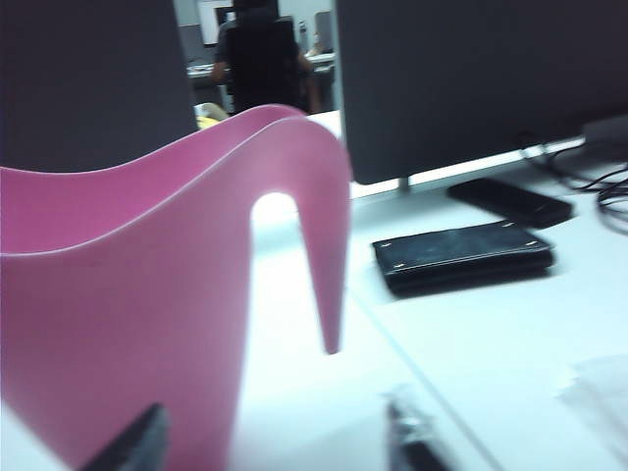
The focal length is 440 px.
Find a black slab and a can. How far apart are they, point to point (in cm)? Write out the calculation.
Black slab: at (510, 201), depth: about 59.6 cm
Can: at (119, 295), depth: about 18.3 cm
Offset across the image: about 34.3 cm
Depth offset = 59.6 - 18.3 = 41.3 cm
Straight-line distance = sqrt(offset across the image^2 + depth offset^2) = sqrt(34.3^2 + 41.3^2) = 53.7 cm
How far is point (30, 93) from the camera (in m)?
0.48
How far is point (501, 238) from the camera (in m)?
0.47
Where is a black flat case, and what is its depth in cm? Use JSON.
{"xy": [461, 255], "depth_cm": 45.2}
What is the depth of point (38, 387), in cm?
18.7
